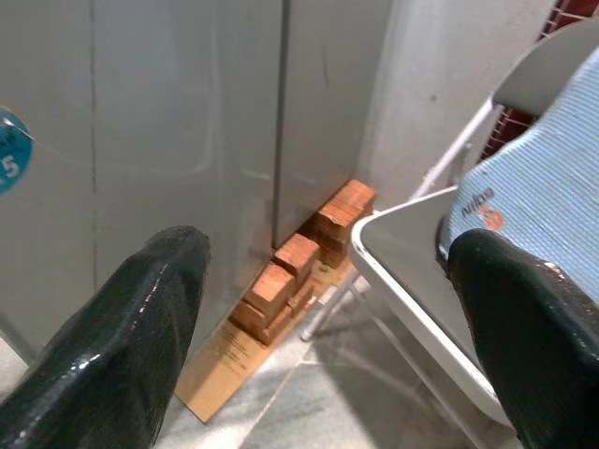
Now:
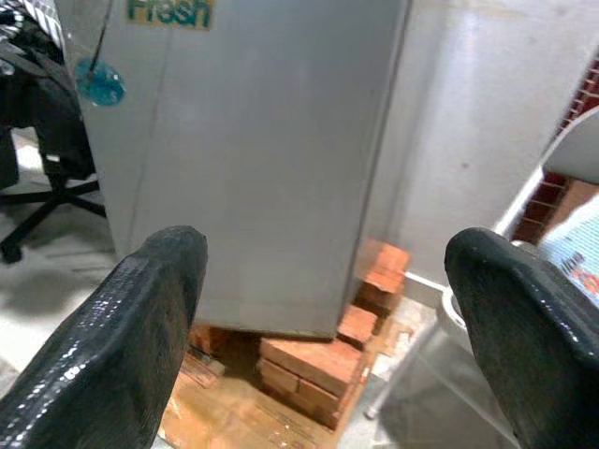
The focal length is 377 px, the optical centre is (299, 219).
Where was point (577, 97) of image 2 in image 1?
[550, 17]
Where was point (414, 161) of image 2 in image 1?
[382, 92]
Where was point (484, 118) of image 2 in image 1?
[453, 43]
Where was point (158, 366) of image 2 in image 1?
on the gripper
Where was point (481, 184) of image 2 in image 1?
[449, 120]
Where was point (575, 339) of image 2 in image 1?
on the gripper
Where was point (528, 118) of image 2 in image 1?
[500, 44]
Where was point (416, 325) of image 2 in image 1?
hidden
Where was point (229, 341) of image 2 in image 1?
hidden
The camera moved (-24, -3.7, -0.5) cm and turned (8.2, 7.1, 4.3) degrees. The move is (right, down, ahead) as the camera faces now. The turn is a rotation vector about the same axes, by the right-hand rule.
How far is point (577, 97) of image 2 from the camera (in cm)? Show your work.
Match in image 1: (550, 17)
Lens distortion: small
With the camera's turn undone = (550, 17) rotated by (-8.2, -7.1, -4.3) degrees = (463, 78)
Parallax in x = 463 - 577 = -114 px
Pixels from centre = 463 - 299 = 164 px
Depth = (focal length · move right - pixels from centre · move ahead) / parallax = (377 · (-24) - 164 · (-0.5)) / (-114) = (-9048 - (-82)) / (-114) = -8966 / (-114) = 78.6 cm
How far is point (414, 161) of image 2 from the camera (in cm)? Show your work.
Match in image 1: (382, 92)
Lens distortion: small
With the camera's turn undone = (382, 92) rotated by (-8.2, -7.1, -4.3) degrees = (325, 148)
Parallax in x = 325 - 414 = -89 px
Pixels from centre = 325 - 299 = 26 px
Depth = (focal length · move right - pixels from centre · move ahead) / parallax = (377 · (-24) - 26 · (-0.5)) / (-89) = (-9048 - (-13)) / (-89) = -9035 / (-89) = 101.5 cm
